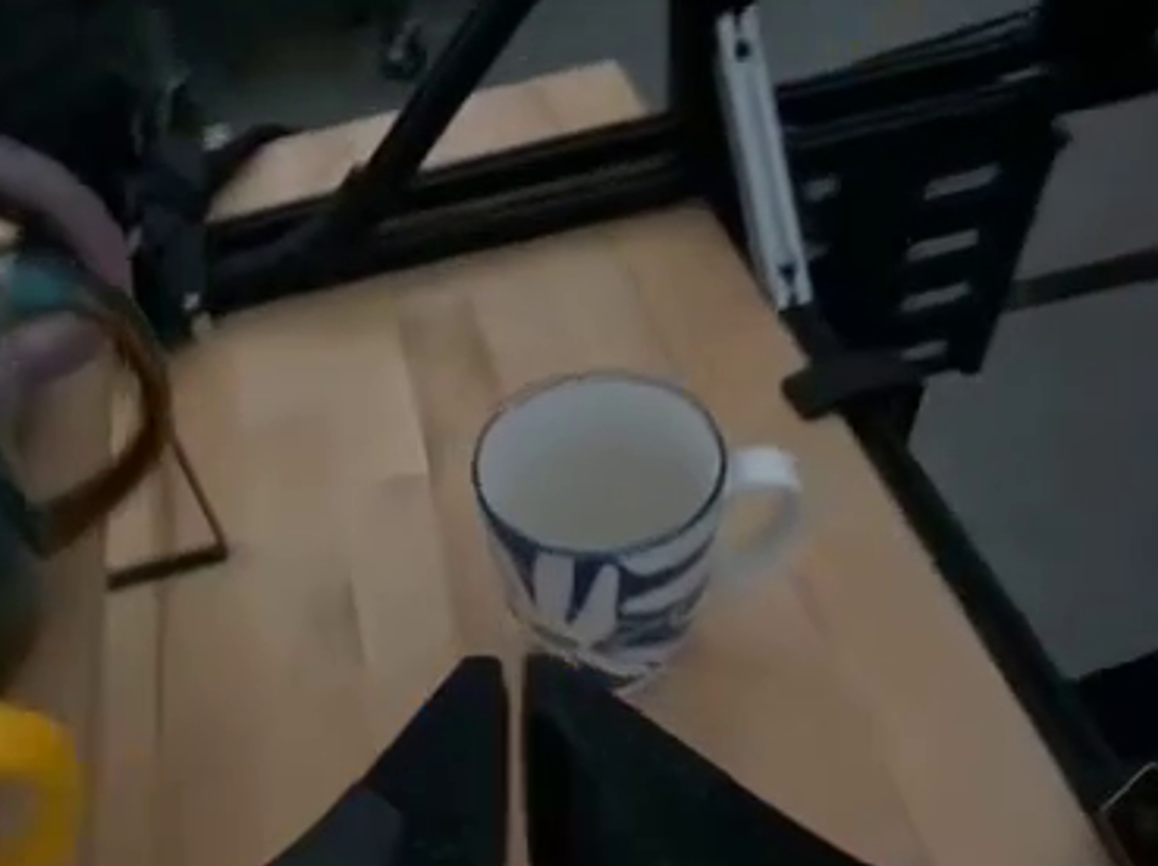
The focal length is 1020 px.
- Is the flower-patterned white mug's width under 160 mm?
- Yes
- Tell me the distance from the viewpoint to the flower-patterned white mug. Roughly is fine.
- Approximately 346 mm
